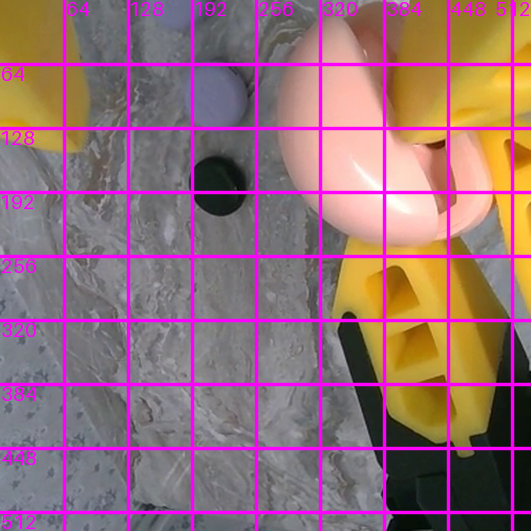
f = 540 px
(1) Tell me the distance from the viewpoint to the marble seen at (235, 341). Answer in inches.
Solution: About 21.8 in.
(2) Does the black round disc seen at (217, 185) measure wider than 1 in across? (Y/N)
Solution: Y
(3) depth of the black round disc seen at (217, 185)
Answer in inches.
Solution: Its depth is about 17.2 in.
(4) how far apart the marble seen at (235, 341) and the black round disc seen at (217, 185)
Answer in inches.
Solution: roughly 6.9 in
